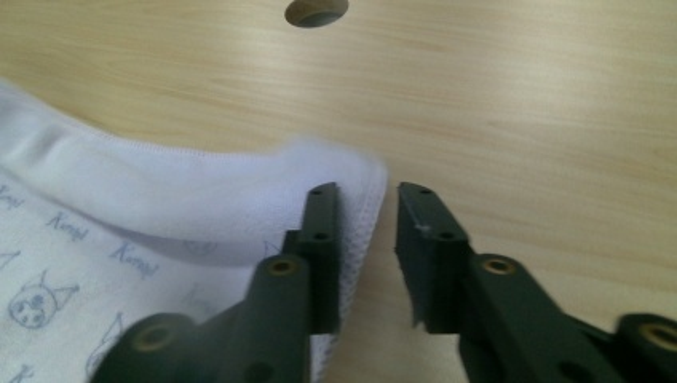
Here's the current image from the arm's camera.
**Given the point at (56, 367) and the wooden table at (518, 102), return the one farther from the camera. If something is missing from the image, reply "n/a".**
The wooden table at (518, 102)

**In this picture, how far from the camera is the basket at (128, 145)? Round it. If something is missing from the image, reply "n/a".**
n/a

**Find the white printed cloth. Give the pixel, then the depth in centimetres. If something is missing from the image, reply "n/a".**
(160, 216), 17 cm

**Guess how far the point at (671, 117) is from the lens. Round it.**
~17 cm

